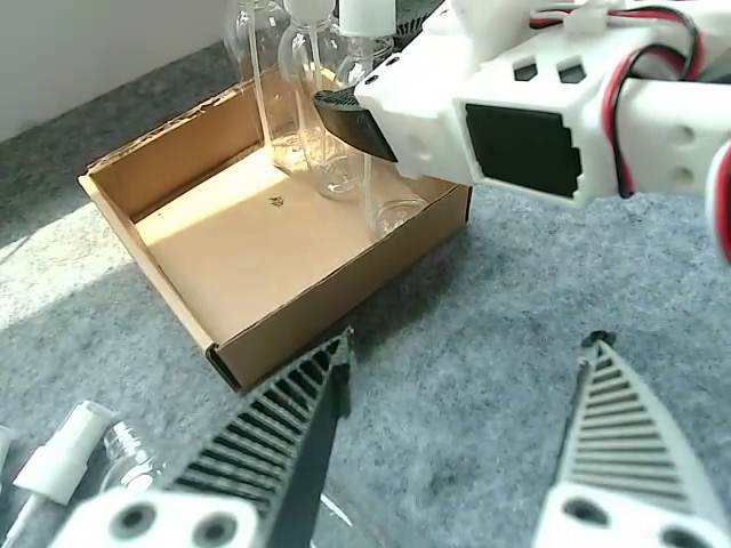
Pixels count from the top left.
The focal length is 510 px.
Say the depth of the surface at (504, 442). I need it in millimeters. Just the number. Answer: 211
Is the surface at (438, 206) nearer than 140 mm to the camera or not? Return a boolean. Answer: false
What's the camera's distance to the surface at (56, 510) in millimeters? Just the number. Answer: 219
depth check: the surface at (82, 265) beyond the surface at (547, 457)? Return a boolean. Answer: true
